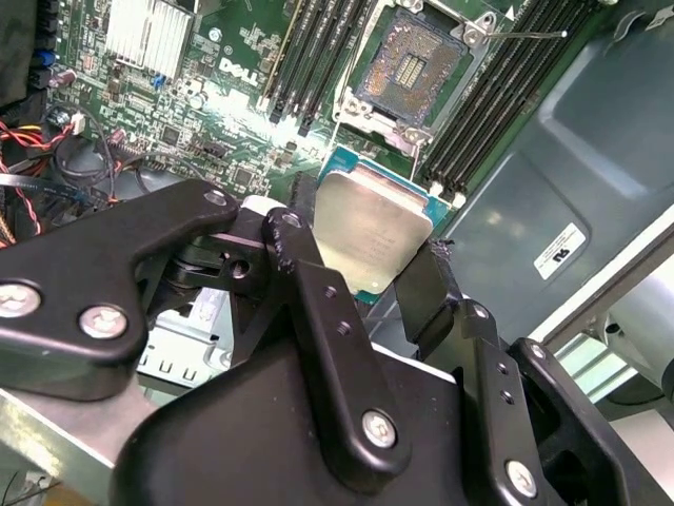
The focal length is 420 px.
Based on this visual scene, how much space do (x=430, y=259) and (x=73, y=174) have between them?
0.904ft

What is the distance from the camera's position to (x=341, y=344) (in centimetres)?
7.4

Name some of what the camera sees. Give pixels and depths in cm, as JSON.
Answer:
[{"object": "cpu", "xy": [369, 237], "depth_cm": 15.3}, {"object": "thin locking lever", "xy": [527, 35], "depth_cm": 25.2}, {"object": "finned heatsink", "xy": [147, 37], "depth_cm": 25.5}]

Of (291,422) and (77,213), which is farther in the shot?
(77,213)

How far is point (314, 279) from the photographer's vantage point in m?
0.09

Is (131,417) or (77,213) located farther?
(77,213)

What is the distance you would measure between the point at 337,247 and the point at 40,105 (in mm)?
255

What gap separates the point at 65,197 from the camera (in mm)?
255

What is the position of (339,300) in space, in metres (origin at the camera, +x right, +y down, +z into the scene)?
(0.001, 0.010, 0.085)

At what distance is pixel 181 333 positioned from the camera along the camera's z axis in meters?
0.30

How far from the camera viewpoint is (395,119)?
286mm

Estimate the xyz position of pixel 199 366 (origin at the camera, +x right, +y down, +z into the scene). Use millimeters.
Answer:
(-105, 89, 321)

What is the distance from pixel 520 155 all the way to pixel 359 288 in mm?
187

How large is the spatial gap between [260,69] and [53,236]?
234 mm

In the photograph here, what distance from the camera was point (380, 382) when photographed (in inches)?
2.78

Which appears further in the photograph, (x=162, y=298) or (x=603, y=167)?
(x=603, y=167)

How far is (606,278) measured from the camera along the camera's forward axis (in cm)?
17.9

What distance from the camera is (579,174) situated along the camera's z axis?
0.23 metres
